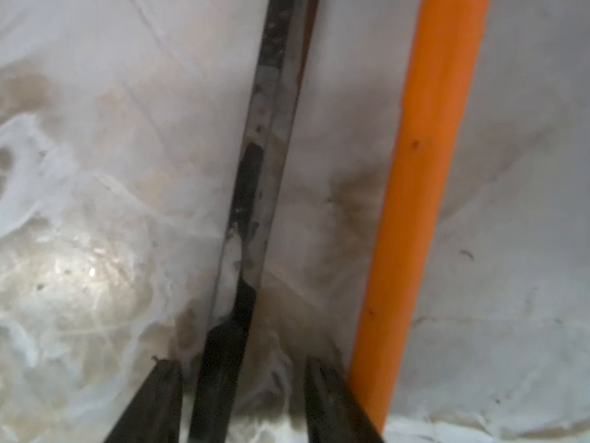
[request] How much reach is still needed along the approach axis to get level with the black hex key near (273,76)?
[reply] 19 millimeters forward.
